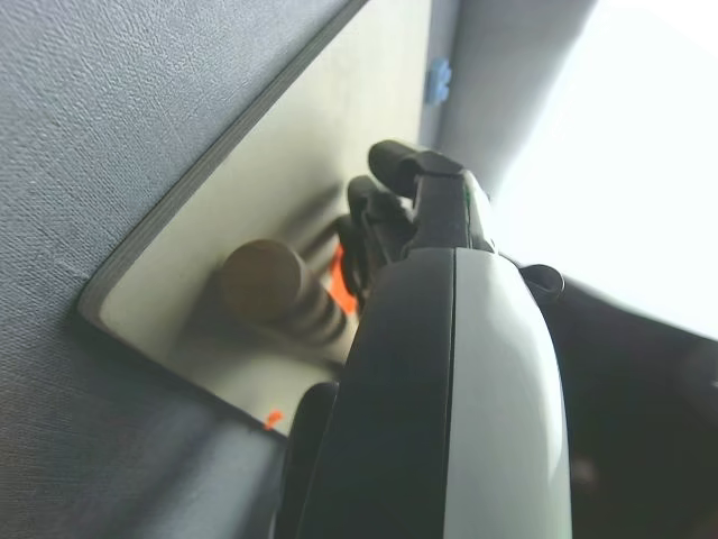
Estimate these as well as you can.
(1) Find the depth of point [61, 116].
Options: 14.0 cm | 6.5 cm | 9.6 cm
Solution: 6.5 cm
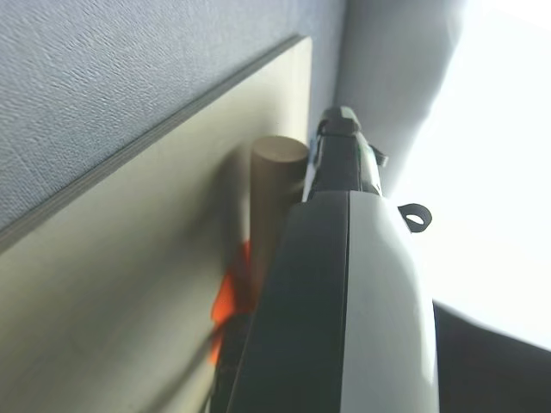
(2) Find the depth of point [3, 82].
Options: 3.0 cm | 4.6 cm
Solution: 4.6 cm
